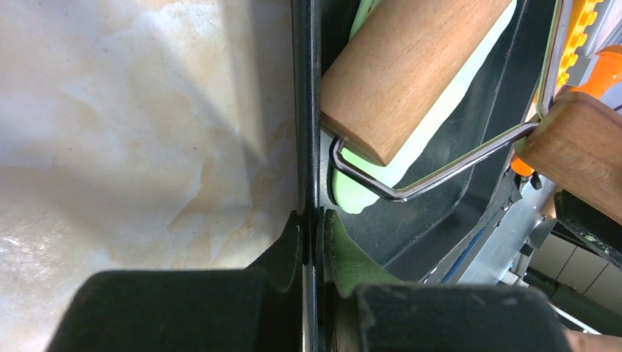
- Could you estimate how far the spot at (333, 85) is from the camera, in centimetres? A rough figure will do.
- The camera is 11 centimetres from the spot at (333, 85).
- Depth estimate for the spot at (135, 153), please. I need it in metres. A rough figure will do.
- Close to 0.10 metres.
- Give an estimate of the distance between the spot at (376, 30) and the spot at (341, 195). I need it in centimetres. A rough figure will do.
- Just about 9 centimetres.
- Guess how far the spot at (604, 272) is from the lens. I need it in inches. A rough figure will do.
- It's 149 inches away.
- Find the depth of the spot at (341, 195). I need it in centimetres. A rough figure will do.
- Maybe 17 centimetres.
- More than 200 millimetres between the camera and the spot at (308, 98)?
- nope
